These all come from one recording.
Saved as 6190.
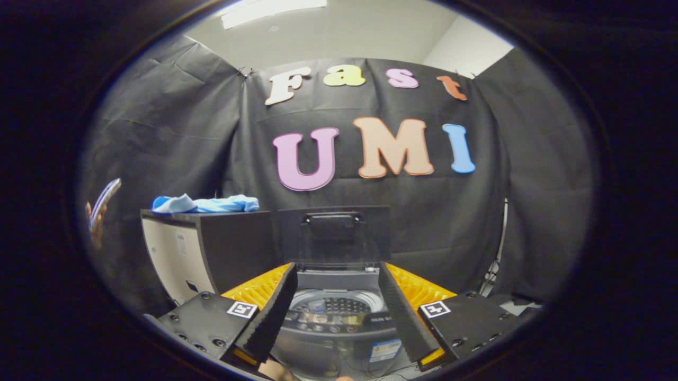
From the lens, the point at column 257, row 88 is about 0.730 m away.
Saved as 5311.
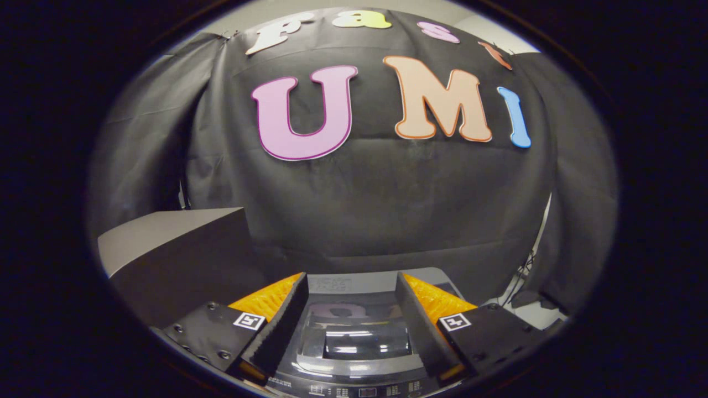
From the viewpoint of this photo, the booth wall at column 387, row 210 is 0.472 m away.
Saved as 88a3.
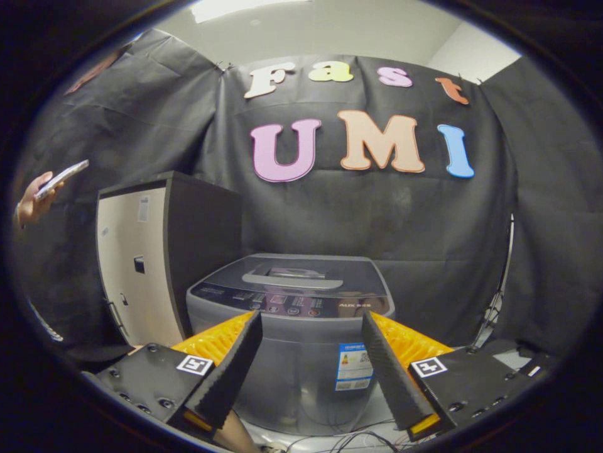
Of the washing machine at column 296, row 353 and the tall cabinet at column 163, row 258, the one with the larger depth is the tall cabinet.
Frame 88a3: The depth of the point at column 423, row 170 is 0.657 m.
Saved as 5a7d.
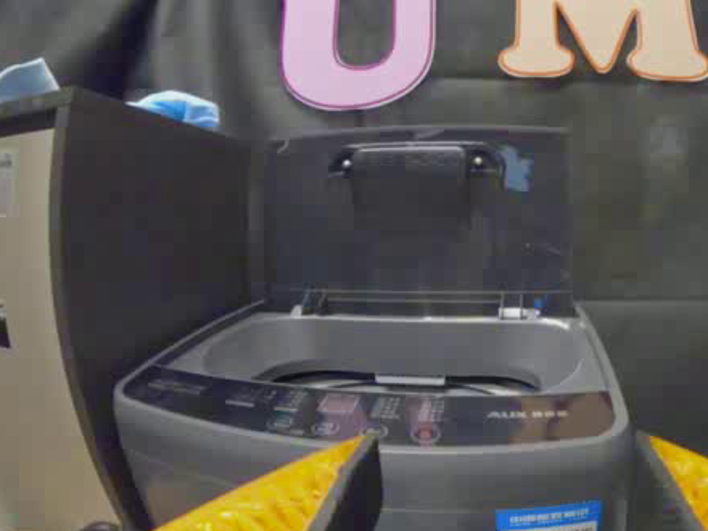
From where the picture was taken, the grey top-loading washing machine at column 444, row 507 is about 0.289 m away.
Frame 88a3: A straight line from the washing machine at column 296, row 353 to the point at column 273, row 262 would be 0.300 m long.
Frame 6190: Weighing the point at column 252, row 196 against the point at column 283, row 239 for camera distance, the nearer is the point at column 283, row 239.
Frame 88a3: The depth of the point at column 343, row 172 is 0.714 m.
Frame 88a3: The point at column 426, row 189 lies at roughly 0.662 m from the camera.
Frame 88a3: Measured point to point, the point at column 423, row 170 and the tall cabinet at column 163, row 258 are 0.853 m apart.
